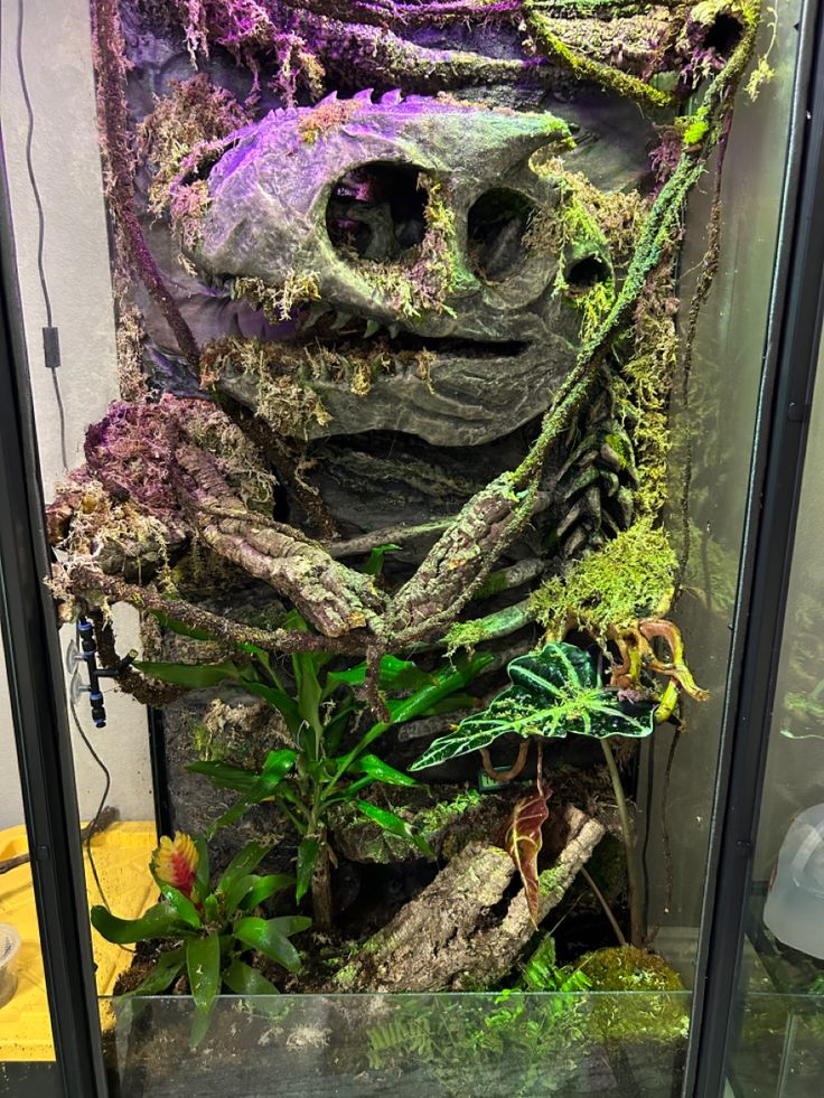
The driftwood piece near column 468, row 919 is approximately 99 mm in width.
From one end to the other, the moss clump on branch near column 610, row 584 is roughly 122 mm.
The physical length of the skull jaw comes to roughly 268 mm.
